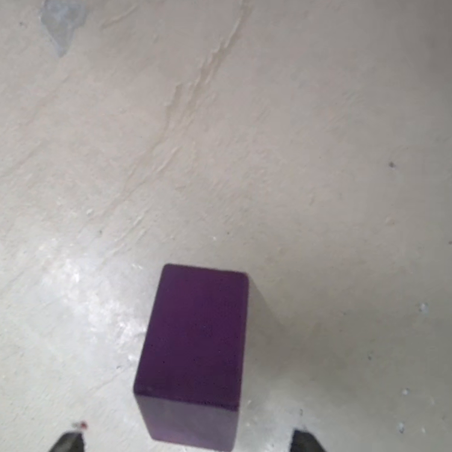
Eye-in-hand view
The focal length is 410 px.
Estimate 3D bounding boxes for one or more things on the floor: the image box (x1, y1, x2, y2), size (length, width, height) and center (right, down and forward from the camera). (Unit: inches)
purple rectangular block: [134, 264, 249, 451]; [2.0, 1.1, 1.2]; [-0.4, 1.5, 4.8] in

